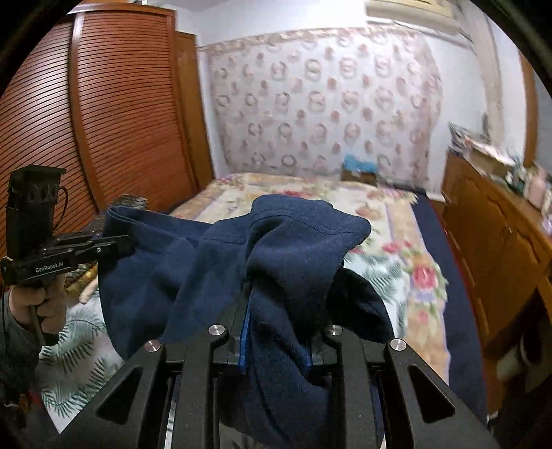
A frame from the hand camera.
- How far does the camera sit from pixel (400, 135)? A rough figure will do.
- 160 cm.
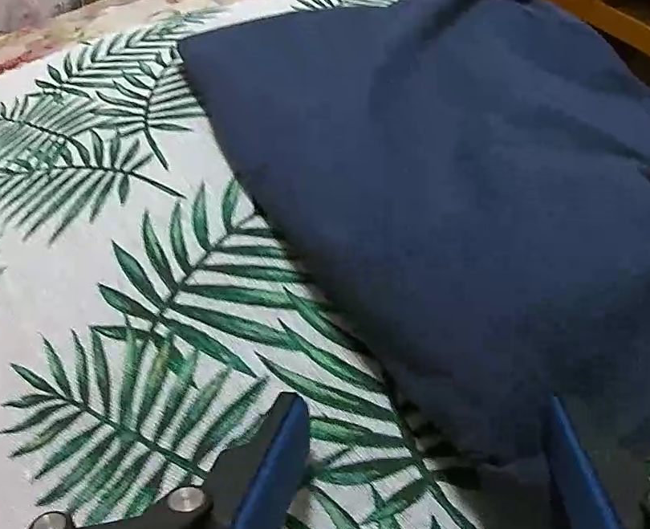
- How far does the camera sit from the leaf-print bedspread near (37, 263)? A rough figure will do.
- 18 cm.
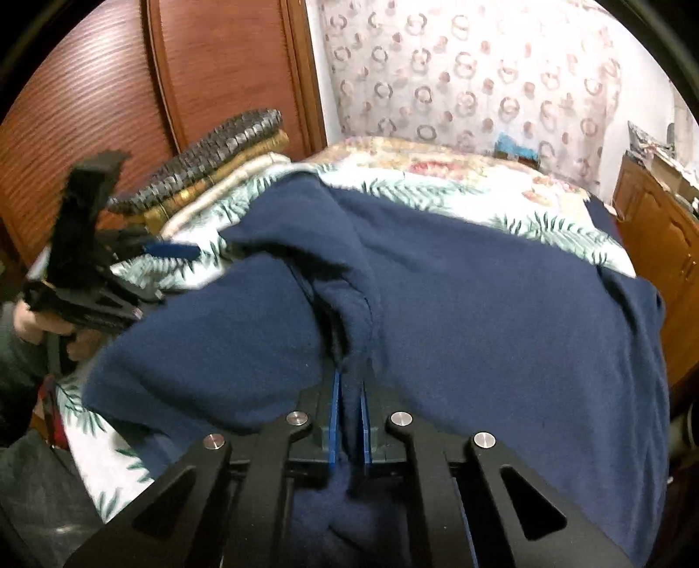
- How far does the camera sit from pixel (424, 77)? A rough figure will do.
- 145 cm.
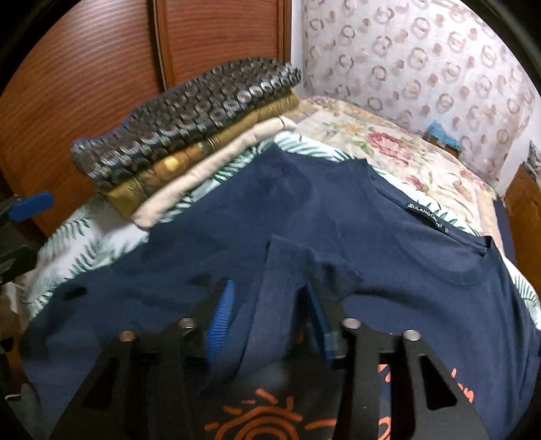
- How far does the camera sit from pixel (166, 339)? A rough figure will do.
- 6 cm.
